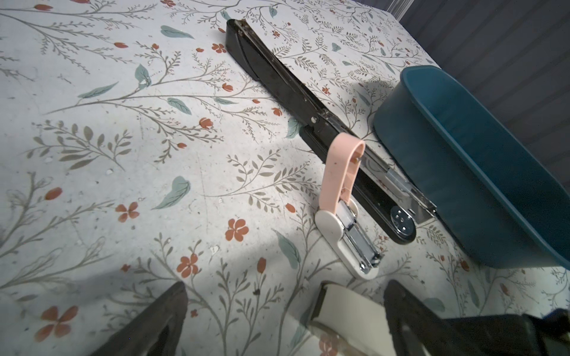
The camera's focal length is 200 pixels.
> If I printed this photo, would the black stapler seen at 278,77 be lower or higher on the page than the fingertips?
higher
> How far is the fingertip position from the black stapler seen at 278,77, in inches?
7.3 inches
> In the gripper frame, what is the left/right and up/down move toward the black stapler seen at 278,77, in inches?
0.2 inches to the left and 3.2 inches up
